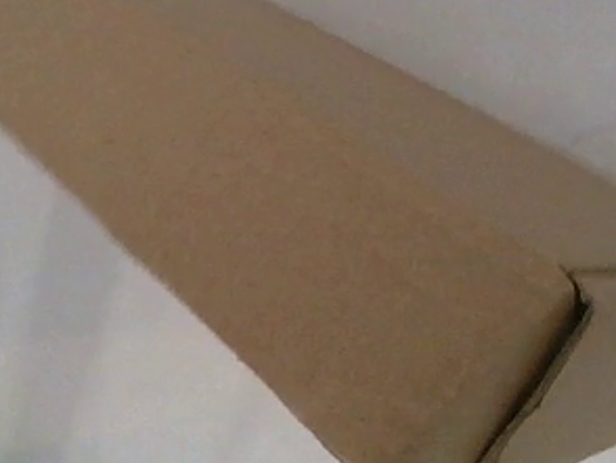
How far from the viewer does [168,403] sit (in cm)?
44.7

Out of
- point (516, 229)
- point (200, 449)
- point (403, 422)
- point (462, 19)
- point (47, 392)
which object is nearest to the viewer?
point (403, 422)

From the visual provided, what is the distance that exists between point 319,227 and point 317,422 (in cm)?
3.8

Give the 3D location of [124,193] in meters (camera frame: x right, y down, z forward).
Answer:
(-0.038, -0.008, 0.170)

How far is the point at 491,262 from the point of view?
14.1 cm

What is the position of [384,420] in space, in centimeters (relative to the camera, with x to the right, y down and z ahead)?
(1.2, 3.0, 13.0)

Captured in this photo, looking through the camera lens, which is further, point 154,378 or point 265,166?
point 154,378

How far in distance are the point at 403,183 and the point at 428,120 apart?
0.287 feet

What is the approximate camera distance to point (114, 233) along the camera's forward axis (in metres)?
0.16

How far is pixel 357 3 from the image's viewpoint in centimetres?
37.0

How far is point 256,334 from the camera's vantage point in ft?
0.47

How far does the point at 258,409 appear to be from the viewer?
1.321ft

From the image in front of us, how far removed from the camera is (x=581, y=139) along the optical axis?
30.2cm

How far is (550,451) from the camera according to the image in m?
0.17

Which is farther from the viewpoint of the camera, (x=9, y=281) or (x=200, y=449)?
(x=9, y=281)

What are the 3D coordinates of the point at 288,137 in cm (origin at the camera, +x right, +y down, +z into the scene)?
(-0.4, -1.9, 16.9)

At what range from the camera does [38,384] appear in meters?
0.53

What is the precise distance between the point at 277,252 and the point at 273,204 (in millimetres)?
12

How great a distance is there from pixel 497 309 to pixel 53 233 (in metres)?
0.44

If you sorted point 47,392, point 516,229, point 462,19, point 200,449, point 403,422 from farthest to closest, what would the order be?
point 47,392, point 200,449, point 462,19, point 516,229, point 403,422

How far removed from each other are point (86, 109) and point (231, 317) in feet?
0.24

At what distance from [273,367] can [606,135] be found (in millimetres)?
202

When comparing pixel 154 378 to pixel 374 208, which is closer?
pixel 374 208
